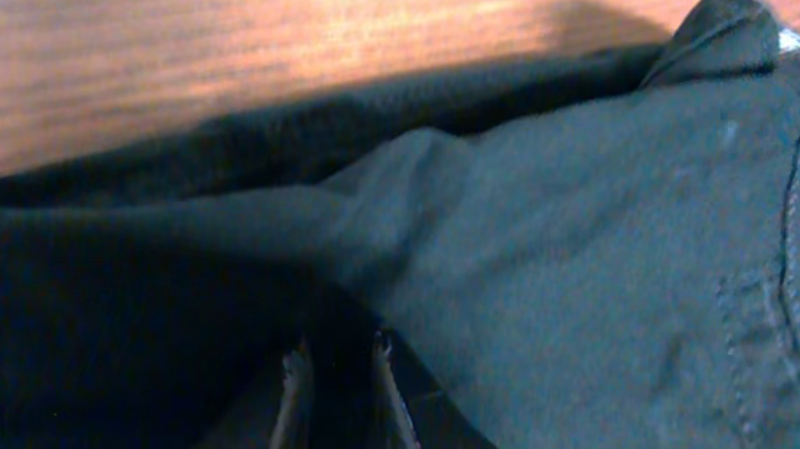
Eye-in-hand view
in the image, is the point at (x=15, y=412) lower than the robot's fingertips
Yes.
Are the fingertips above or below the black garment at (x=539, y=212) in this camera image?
Below.
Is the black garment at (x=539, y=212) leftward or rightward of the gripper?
Right.
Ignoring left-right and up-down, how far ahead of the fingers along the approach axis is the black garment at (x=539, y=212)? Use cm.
About 5 cm.
